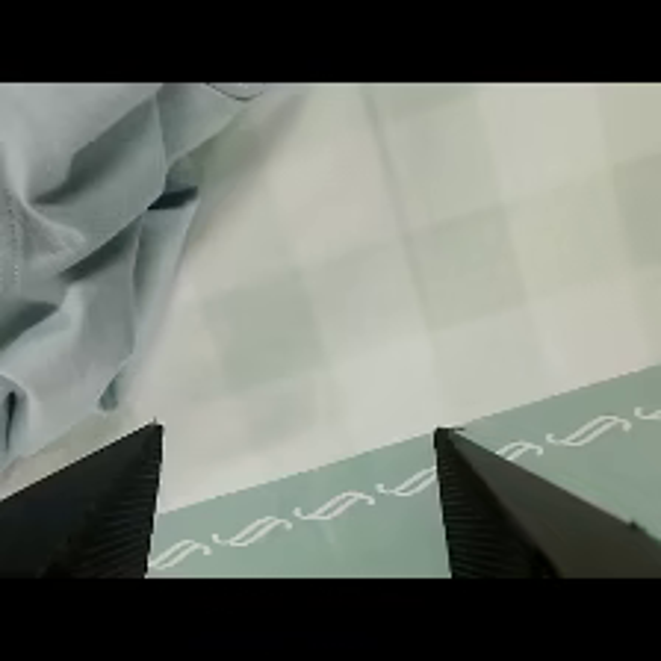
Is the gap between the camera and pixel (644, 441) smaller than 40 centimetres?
Yes
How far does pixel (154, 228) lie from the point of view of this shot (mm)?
260 millimetres
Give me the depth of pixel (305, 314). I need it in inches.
11 inches
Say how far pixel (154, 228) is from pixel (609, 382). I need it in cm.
18 centimetres
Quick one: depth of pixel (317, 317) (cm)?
27 centimetres
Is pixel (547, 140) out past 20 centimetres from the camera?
Yes
